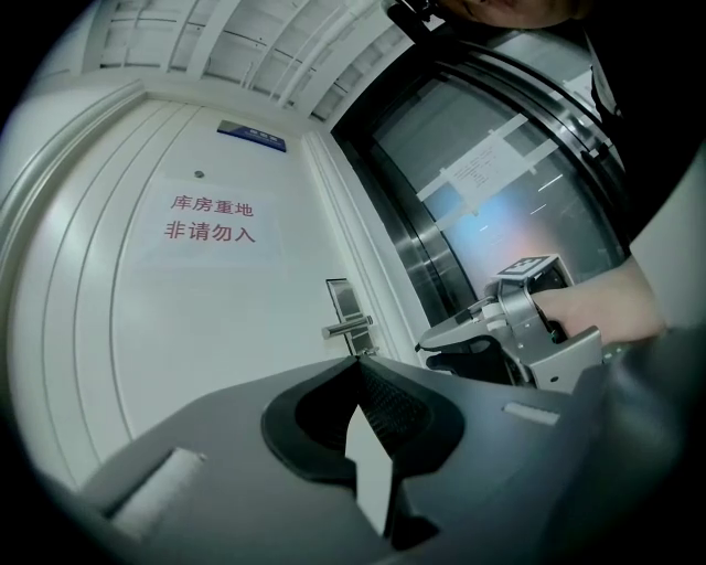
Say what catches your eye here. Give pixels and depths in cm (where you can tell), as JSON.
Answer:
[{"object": "paper sheet", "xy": [477, 169], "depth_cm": 57.2}, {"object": "white panelled door", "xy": [134, 354]}]

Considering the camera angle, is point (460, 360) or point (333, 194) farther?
point (333, 194)

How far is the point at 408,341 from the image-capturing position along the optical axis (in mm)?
444

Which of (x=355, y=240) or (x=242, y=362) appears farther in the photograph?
(x=355, y=240)

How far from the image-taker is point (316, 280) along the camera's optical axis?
400mm

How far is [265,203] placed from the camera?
1.310 feet

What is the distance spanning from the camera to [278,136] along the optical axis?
612 mm

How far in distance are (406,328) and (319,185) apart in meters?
0.61

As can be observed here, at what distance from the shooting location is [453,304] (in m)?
0.68

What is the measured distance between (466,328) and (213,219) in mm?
480

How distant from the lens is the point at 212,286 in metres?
0.24

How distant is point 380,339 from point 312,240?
1.086 ft

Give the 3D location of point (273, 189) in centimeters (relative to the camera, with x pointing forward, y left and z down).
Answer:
(44.3, 25.6, -27.7)

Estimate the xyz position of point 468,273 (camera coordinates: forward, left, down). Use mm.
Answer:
(643, -487, -25)

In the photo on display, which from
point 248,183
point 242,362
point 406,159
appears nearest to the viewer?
point 242,362

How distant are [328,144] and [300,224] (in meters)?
0.86

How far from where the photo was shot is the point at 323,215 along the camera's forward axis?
546mm

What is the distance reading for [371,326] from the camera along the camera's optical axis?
17.13 inches
